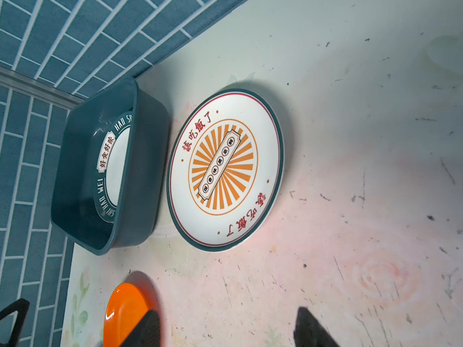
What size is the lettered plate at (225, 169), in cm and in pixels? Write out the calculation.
Physical span ≈ 17.9 cm
Opposite edges: (199, 248), (251, 92)
Apparent span = √((251 - 199)² + (248 - 92)²) = 164 px
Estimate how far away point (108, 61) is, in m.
0.477
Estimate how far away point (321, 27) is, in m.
0.223
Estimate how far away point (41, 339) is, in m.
0.581
